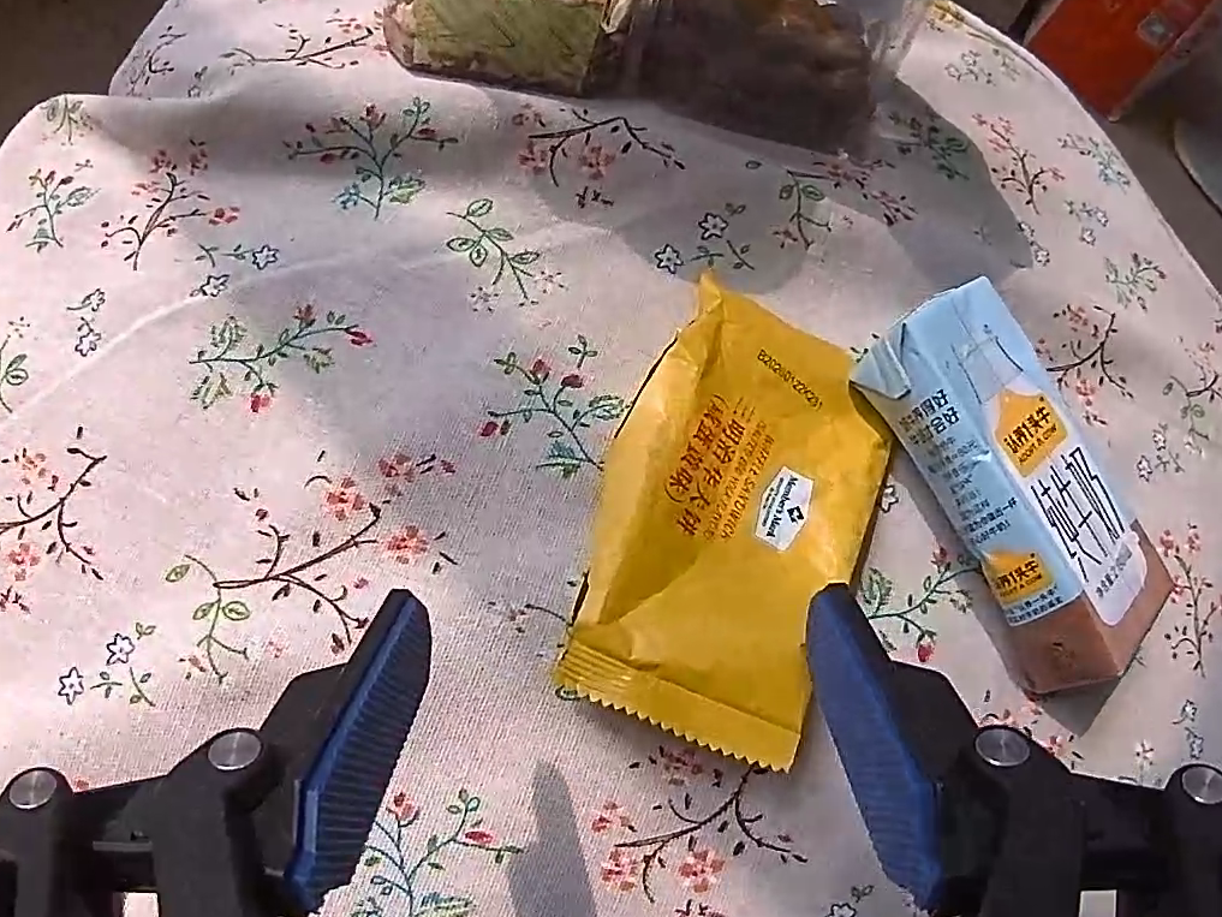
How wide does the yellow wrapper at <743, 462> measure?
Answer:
~7.1 cm.
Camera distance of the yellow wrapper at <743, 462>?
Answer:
~19.7 cm.
